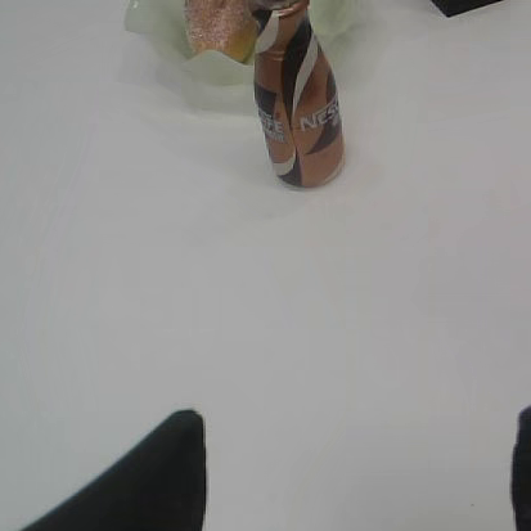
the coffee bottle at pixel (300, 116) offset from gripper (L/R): 36 millimetres to the left
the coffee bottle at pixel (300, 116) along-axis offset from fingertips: 341 millimetres
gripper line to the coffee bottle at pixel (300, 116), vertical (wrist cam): 27 millimetres up
